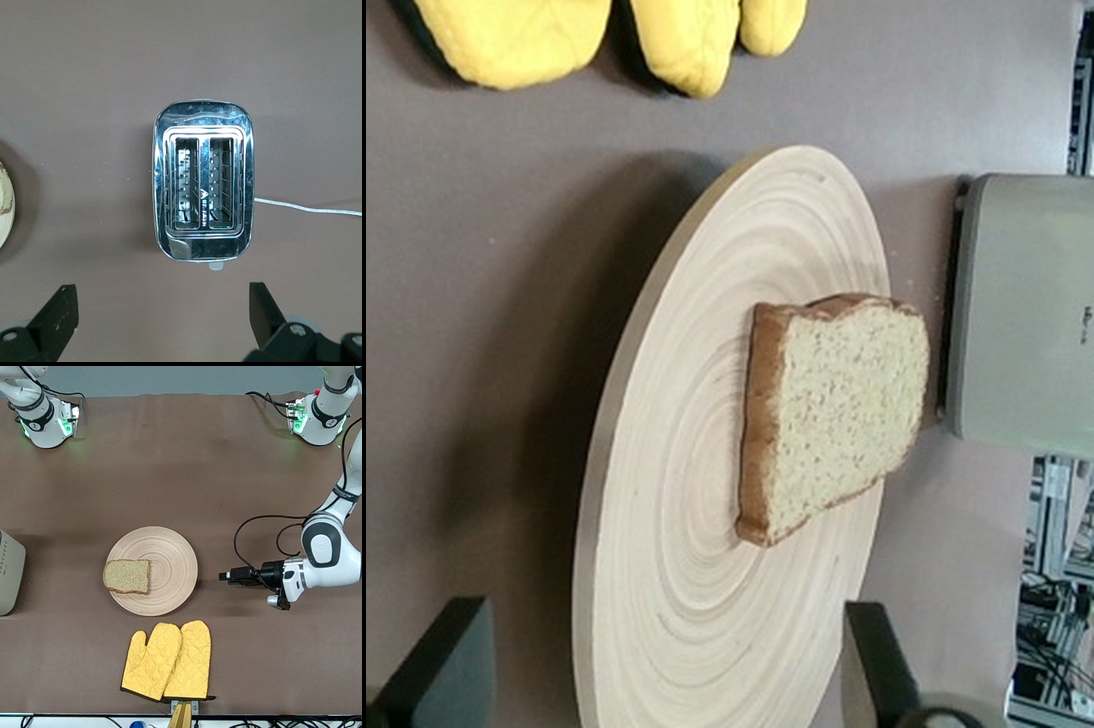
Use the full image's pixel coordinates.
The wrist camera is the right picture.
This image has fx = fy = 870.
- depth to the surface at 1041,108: 111cm.
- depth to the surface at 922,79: 64cm.
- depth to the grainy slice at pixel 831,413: 43cm.
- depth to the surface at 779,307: 39cm.
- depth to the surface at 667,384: 33cm.
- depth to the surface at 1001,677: 140cm.
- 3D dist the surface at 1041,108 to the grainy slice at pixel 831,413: 83cm.
